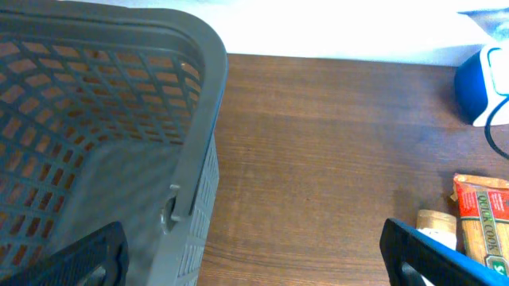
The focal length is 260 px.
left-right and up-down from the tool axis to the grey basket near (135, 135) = 209 millimeters left, 112 millimeters down.
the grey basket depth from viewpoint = 449 millimeters.
